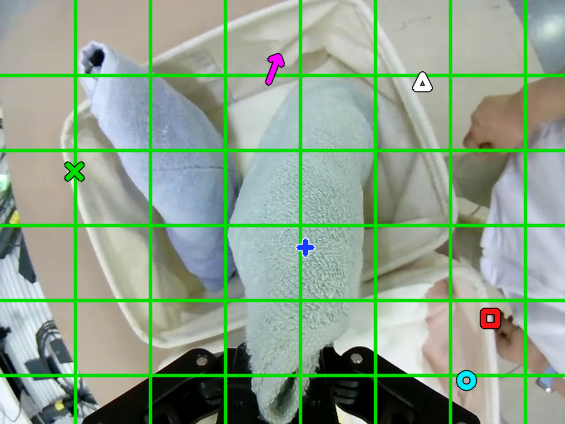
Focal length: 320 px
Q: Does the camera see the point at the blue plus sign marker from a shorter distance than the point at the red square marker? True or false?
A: True
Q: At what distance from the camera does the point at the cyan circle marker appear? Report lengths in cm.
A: About 27.3 centimetres
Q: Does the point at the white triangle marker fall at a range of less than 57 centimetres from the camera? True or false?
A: False
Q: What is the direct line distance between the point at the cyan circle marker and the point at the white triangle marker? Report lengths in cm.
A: About 114.1 centimetres
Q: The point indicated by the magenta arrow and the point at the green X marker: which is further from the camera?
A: The point indicated by the magenta arrow
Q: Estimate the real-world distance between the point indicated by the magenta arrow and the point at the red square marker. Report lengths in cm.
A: About 29.6 centimetres
